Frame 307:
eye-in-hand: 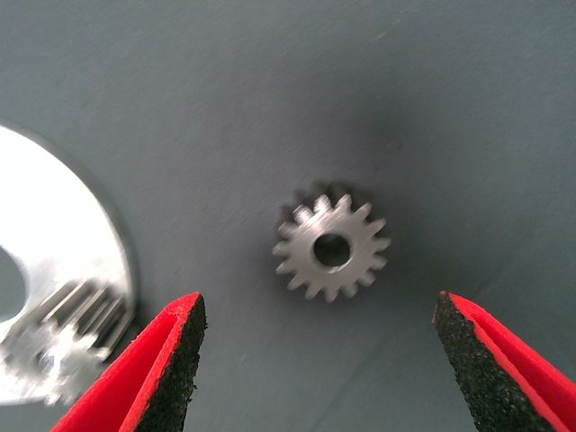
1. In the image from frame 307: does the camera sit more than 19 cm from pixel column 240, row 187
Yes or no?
no
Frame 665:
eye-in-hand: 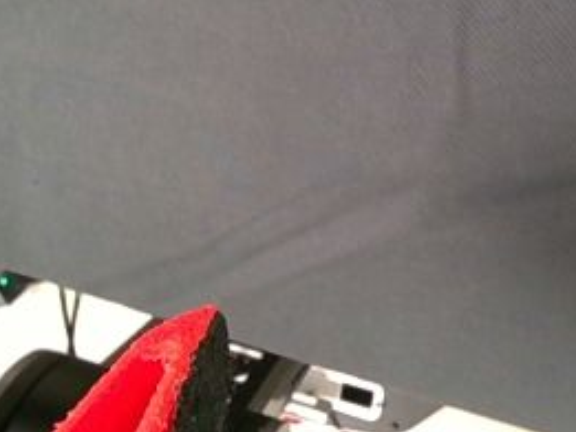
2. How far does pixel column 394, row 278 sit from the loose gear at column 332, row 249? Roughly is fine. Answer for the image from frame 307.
3 cm
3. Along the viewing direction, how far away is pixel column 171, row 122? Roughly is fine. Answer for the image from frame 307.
13 cm
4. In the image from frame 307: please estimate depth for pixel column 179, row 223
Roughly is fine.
14 cm
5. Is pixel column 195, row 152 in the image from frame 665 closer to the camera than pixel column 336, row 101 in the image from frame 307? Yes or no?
no
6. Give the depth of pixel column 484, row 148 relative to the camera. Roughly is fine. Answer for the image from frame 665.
17 cm
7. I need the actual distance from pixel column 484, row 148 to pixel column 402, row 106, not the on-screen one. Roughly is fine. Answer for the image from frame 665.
2 cm
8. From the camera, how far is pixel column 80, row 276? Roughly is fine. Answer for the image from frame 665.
23 cm
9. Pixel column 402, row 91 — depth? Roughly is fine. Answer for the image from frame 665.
17 cm
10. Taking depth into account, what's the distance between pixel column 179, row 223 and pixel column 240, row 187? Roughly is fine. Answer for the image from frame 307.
3 cm
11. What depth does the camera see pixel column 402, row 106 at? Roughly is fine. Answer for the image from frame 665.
17 cm
